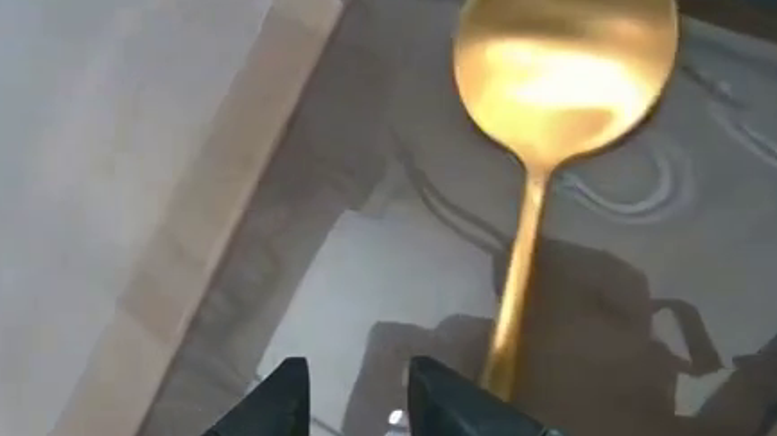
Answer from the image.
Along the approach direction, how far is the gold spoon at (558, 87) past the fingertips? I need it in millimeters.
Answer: Roughly 24 mm
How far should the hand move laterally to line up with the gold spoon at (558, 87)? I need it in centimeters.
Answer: 3.9 cm to the right
